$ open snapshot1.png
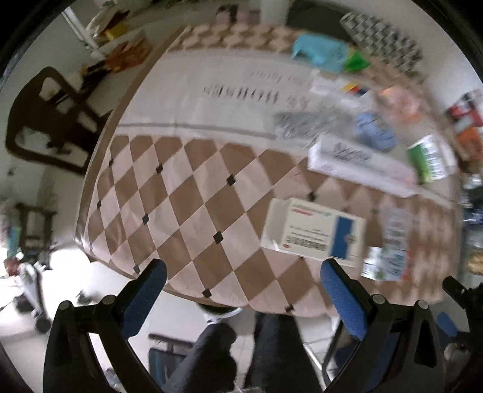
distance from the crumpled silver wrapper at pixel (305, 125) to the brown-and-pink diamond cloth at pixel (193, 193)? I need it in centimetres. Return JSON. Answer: {"result_cm": 18.8}
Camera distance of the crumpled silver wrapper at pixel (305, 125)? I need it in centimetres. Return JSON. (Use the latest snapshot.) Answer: {"result_cm": 24.6}
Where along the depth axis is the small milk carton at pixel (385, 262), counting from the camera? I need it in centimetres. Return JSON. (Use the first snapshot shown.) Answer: {"result_cm": 18.6}
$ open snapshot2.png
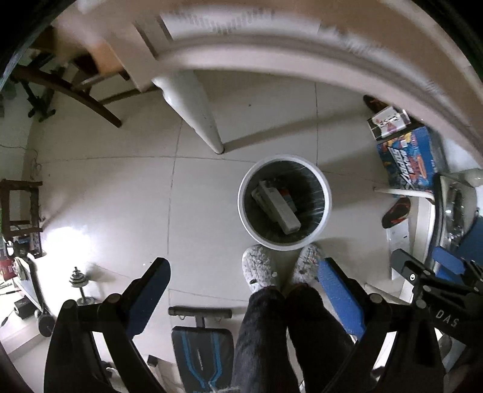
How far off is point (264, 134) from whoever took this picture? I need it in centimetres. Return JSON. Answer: {"result_cm": 71.6}
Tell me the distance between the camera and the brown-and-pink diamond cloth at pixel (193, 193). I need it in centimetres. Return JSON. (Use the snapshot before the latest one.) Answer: {"result_cm": 23.5}
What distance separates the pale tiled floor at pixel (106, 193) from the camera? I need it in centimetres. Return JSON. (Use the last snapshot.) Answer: {"result_cm": 73.8}
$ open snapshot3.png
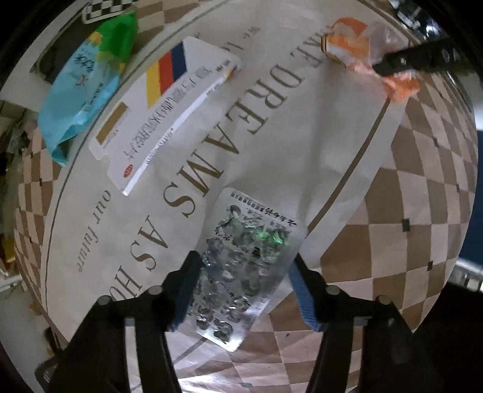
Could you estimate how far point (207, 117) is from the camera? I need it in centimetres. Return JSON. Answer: {"result_cm": 12.3}
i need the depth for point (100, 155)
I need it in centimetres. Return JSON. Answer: {"result_cm": 13.0}
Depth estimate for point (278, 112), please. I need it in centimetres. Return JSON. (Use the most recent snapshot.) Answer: {"result_cm": 12.0}
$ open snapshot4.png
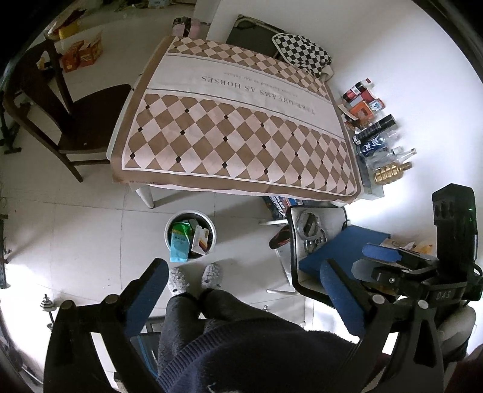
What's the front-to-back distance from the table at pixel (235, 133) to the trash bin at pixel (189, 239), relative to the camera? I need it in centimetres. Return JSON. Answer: {"result_cm": 33.7}
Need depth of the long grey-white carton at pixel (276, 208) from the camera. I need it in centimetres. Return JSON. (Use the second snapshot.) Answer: {"result_cm": 55.2}
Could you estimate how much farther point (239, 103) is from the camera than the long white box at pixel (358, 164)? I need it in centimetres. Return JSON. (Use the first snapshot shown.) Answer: {"result_cm": 4.7}
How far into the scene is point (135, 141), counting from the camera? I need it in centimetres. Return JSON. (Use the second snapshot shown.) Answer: {"result_cm": 72.8}
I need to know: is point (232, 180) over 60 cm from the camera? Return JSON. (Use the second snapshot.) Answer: {"result": true}
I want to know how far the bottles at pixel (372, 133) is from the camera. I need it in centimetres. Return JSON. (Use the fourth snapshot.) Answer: {"result_cm": 63.6}
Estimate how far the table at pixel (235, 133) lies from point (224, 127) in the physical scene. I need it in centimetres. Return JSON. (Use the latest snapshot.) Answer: {"result_cm": 3.6}
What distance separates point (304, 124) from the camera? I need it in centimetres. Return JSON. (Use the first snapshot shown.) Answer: {"result_cm": 24.6}
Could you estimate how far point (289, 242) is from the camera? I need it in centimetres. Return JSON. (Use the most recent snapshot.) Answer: {"result_cm": 131.1}
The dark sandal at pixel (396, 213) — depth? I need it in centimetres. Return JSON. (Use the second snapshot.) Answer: {"result_cm": 68.7}
